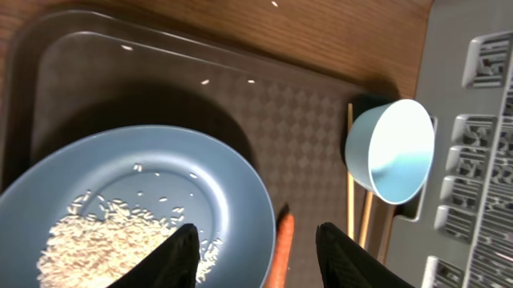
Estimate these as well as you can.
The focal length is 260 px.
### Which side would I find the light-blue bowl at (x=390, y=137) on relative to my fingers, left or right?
Right

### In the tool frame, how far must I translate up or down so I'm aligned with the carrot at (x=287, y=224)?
13.0 cm down

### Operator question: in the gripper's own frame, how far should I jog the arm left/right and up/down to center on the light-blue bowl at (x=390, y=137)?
17.3 cm right; 6.9 cm down

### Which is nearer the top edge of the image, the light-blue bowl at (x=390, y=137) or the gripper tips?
The light-blue bowl at (x=390, y=137)

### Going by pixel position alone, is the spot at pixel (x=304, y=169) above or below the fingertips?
Above

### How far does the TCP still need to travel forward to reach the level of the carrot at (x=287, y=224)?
About 14.4 cm

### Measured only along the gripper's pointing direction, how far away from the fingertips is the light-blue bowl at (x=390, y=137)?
About 23.9 cm

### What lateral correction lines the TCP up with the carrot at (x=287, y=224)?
3.2 cm right

